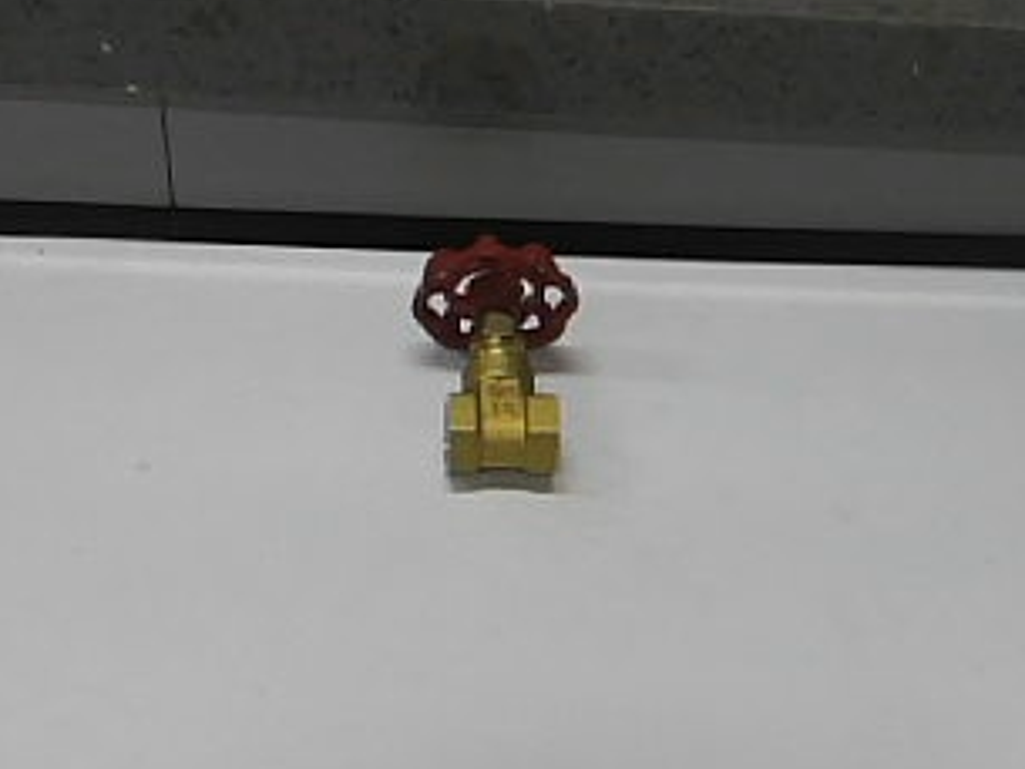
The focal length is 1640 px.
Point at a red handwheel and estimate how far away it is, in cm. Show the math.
Pixel: (492, 277)
Edges: (418, 292), (576, 292)
Size in pixels = 576 - 418 = 158 px
Physical size ~ 5.0 cm
Distance = focal length * physical size / size in pixels = 1640 * 5.0 / 158 = 51.9 cm
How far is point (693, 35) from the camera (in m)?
0.53
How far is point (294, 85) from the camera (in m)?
0.54
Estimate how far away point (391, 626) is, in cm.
45.8
